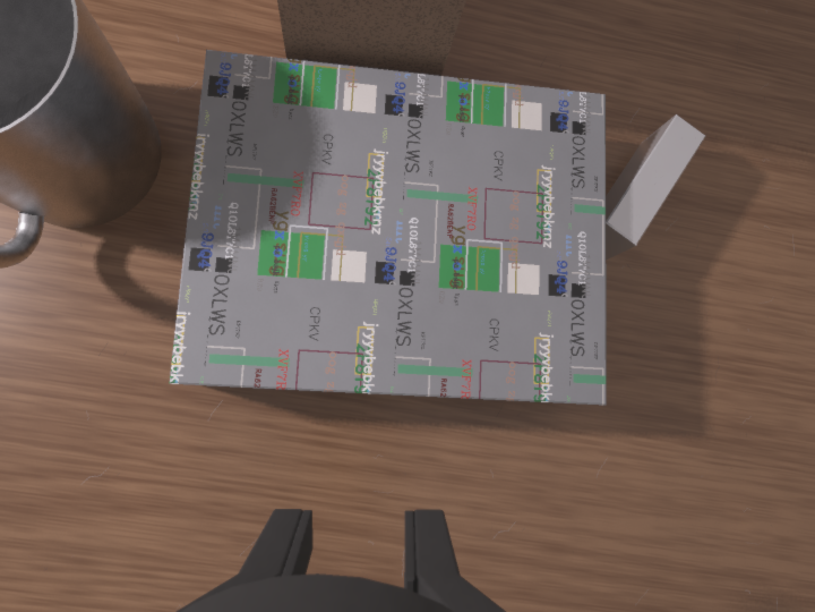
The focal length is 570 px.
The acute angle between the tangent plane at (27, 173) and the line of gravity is 1 degree.
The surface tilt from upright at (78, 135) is 1 degree.
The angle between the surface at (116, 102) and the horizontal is 89 degrees.
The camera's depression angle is 79 degrees.
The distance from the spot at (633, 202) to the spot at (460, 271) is 10 cm.
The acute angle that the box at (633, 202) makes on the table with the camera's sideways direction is 55 degrees.
